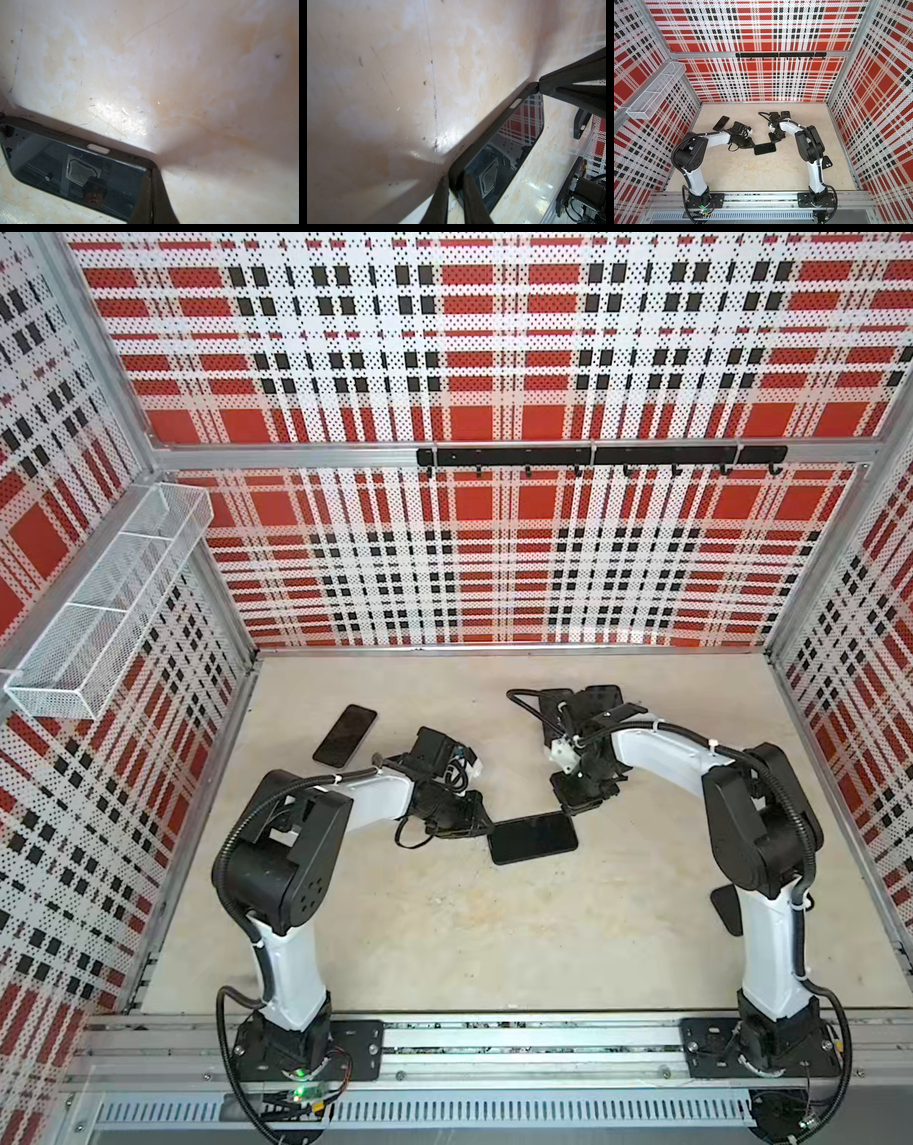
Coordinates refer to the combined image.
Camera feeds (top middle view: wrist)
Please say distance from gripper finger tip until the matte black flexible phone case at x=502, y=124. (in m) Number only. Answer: 0.065
